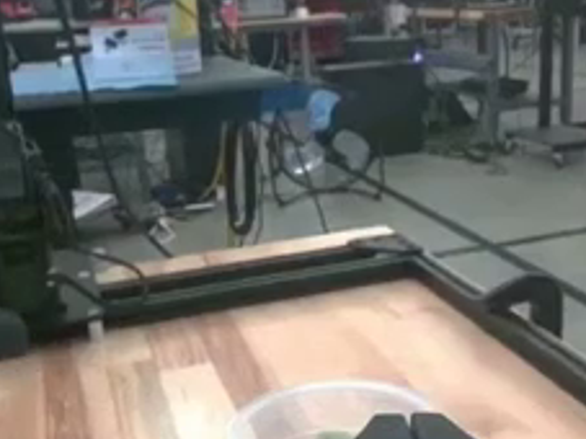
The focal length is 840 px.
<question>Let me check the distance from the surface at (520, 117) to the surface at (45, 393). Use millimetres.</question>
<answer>4779 mm.</answer>
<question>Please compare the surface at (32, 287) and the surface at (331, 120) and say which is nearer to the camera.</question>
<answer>The surface at (32, 287).</answer>
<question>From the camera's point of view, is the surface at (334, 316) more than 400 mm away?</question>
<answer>Yes.</answer>
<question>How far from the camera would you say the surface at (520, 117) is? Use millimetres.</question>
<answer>5094 mm.</answer>
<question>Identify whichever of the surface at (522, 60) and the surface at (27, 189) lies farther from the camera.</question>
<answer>The surface at (522, 60).</answer>
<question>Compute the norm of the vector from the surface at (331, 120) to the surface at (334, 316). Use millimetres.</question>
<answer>3750 mm.</answer>
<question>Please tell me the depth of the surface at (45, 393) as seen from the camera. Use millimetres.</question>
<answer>642 mm.</answer>
